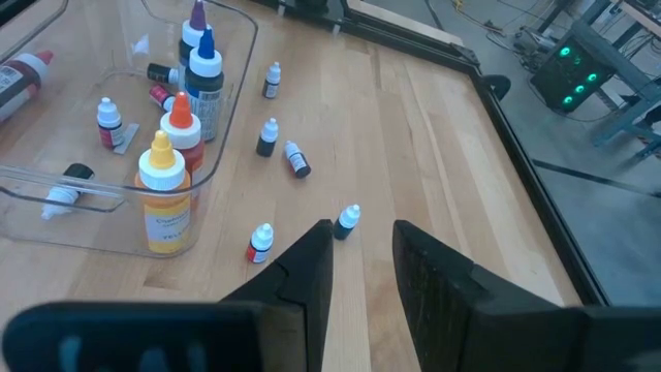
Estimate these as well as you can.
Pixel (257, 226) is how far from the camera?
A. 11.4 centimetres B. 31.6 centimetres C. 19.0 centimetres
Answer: B.
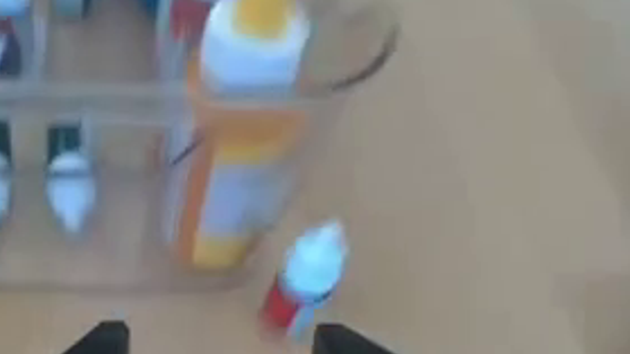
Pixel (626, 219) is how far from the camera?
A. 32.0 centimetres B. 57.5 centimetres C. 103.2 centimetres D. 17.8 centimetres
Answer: A.
